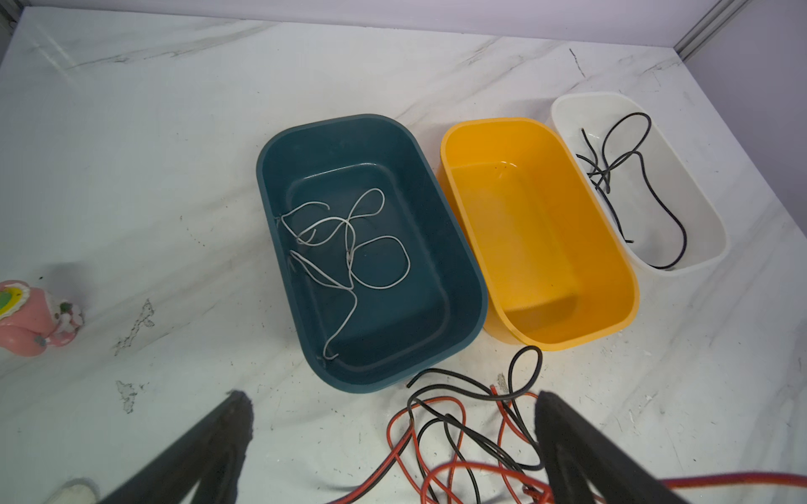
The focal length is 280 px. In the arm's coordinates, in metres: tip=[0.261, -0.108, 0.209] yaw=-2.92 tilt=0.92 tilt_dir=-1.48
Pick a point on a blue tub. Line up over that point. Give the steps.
Blue tub: pixel (413, 322)
Where the gripper would land: (360, 401)
Offset right in the image ≈ 0.051 m
Offset up in the image ≈ 0.067 m
Image right, in the arm's axes = (cos(yaw), sin(yaw)) = (cos(-2.92), sin(-2.92)) = (-0.976, -0.220)
Image up, in the arm's axes = (-sin(yaw), cos(yaw)) = (0.220, -0.976)
Move = offset right × image right + offset up × image up = 0.051 × (-0.976, -0.220) + 0.067 × (0.220, -0.976) = (-0.035, -0.077) m
New position = tip + move = (0.261, -0.108) + (-0.035, -0.077) = (0.226, -0.185) m
Distance to move = √((-0.035)² + (-0.077)²) = 0.085 m
Already lined up (within 0.02 m)? 0.085 ≥ 0.02, so no
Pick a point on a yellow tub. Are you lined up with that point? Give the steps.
Yellow tub: pixel (534, 221)
Where the gripper would land: (360, 401)
Offset right in the image ≈ 0.216 m
Offset up in the image ≈ 0.192 m
Image right, in the arm's axes = (cos(yaw), sin(yaw)) = (cos(-2.92), sin(-2.92)) = (-0.976, -0.220)
Image up, in the arm's axes = (-sin(yaw), cos(yaw)) = (0.220, -0.976)
Move = offset right × image right + offset up × image up = 0.216 × (-0.976, -0.220) + 0.192 × (0.220, -0.976) = (-0.169, -0.235) m
New position = tip + move = (0.261, -0.108) + (-0.169, -0.235) = (0.092, -0.343) m
Distance to move = √((-0.169)² + (-0.235)²) = 0.289 m
Lined up (within 0.02 m)? 0.289 ≥ 0.02, so no
